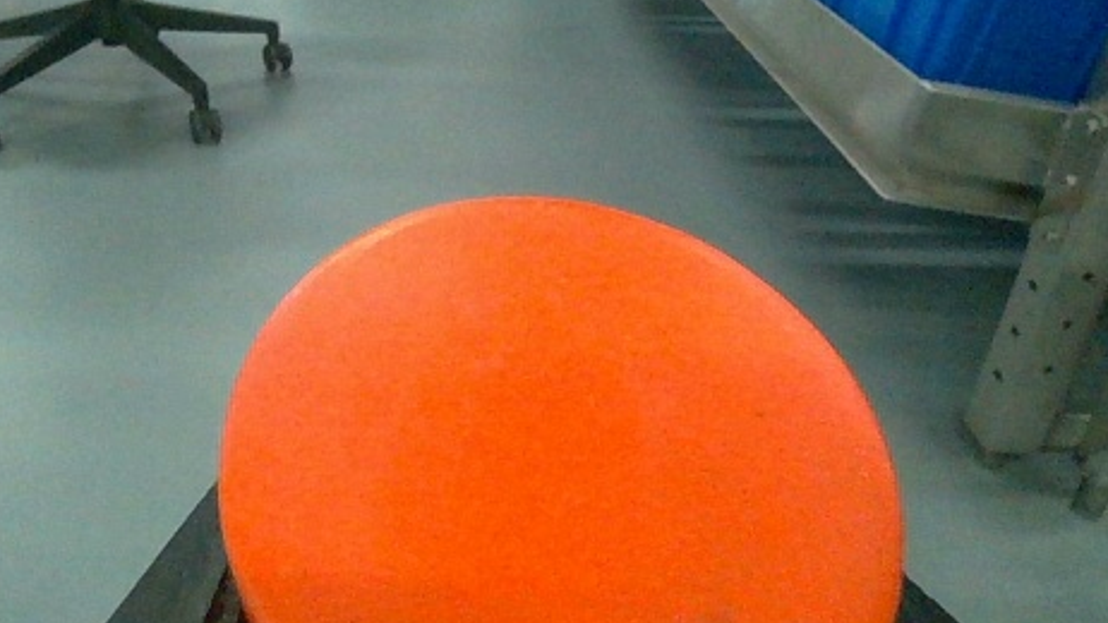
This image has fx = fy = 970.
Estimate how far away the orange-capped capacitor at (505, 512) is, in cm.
6.4
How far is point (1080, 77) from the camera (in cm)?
83.4
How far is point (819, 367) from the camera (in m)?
0.07
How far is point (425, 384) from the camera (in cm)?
6.4
